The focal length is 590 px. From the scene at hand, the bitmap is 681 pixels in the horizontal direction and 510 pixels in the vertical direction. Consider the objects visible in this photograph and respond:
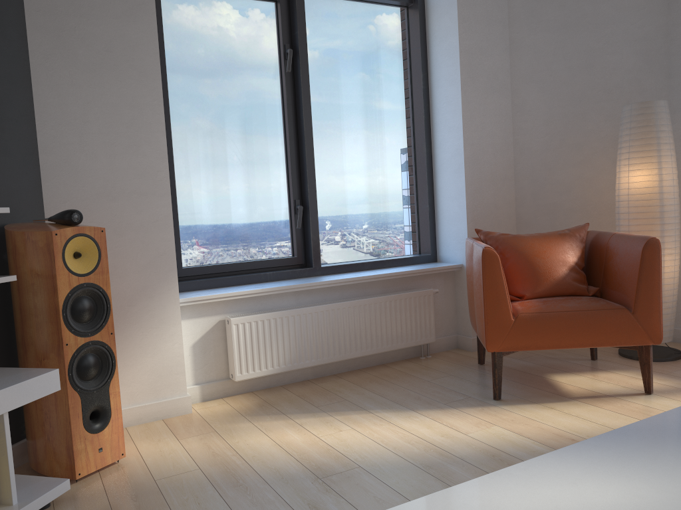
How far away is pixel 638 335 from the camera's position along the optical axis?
9.55 feet

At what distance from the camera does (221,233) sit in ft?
11.9

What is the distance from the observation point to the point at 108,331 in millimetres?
2448

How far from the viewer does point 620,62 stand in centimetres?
392

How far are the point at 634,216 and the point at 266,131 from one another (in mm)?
2308

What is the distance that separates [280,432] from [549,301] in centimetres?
153

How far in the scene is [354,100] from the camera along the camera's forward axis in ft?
13.3

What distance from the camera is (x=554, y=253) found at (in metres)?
3.27

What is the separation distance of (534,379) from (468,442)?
0.99 metres

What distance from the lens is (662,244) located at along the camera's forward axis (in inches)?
137

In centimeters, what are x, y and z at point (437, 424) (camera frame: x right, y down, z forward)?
(45, 79, 274)

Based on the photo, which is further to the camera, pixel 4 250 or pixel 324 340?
pixel 324 340

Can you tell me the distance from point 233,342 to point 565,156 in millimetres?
2563

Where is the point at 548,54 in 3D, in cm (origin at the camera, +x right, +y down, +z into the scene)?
(143, -138, 403)

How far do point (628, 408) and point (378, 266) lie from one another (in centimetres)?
180

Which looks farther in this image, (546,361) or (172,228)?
(546,361)

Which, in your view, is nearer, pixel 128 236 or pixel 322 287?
pixel 128 236

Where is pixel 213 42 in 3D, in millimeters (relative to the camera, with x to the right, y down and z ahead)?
(-768, -1292, 3574)

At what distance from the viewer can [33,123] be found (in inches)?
107

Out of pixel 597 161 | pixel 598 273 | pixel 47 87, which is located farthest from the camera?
pixel 597 161

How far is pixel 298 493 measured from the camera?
84.5 inches

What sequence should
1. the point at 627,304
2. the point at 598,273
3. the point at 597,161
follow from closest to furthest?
the point at 627,304, the point at 598,273, the point at 597,161

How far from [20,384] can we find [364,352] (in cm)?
209
